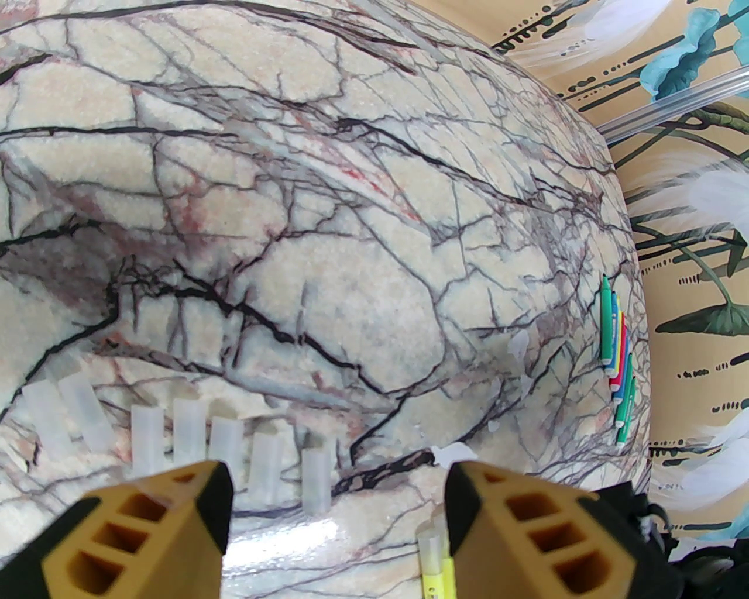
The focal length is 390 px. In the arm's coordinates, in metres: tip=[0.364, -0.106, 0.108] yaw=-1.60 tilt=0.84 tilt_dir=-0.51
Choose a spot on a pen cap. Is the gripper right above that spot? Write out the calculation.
Pen cap: at (43, 400)
Where the gripper would land: (226, 427)
Error right in the image ≈ -0.093 m
Error up in the image ≈ 0.006 m
Image right, in the arm's axes = (cos(yaw), sin(yaw)) = (cos(-1.60), sin(-1.60)) = (-0.029, -1.000)
Image up, in the arm's axes = (-sin(yaw), cos(yaw)) = (1.000, -0.029)
Move = error right · image right + error up · image up = -0.093 · (-0.029, -1.000) + 0.006 · (1.000, -0.029) = (0.009, 0.093) m
Target = tip + move = (0.364, -0.106) + (0.009, 0.093) = (0.373, -0.013) m
Length of the move = √(0.009² + 0.093²) = 0.093 m
Lined up (within 0.02 m)? 0.093 ≥ 0.02, so no
